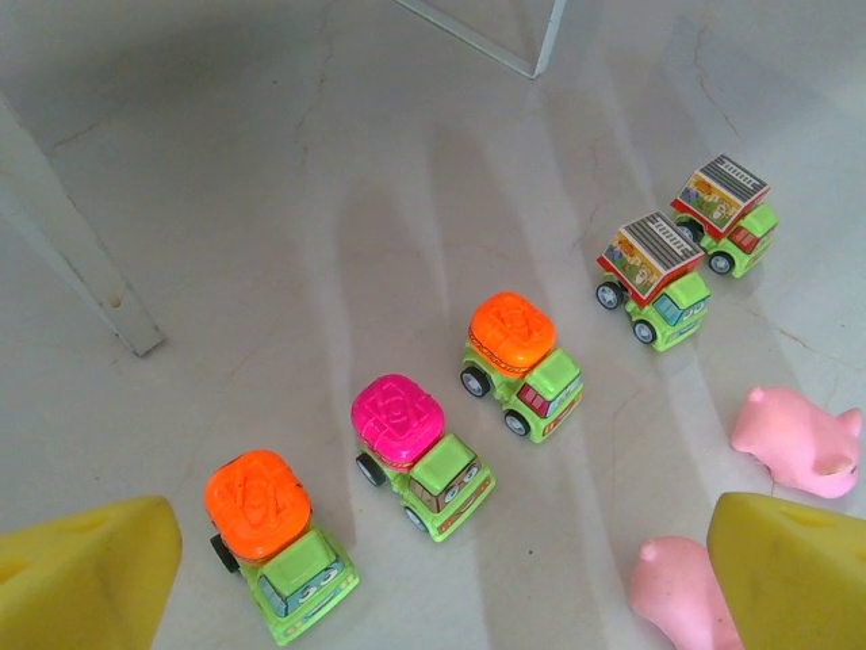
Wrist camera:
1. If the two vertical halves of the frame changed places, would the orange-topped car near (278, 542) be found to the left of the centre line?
no
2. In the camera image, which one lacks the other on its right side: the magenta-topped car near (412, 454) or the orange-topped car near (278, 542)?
the magenta-topped car
